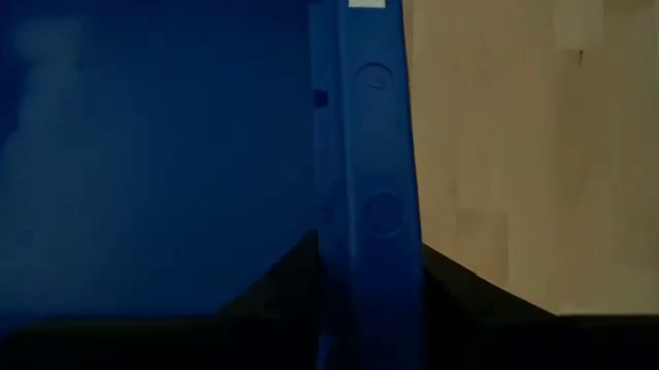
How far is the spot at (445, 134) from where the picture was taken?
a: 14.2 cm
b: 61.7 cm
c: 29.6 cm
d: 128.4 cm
c
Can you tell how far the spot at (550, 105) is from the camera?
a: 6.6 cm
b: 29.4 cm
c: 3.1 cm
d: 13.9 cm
b
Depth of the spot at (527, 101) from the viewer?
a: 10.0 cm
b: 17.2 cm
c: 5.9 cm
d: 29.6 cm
d
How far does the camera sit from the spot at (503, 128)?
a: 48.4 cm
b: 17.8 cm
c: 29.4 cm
c
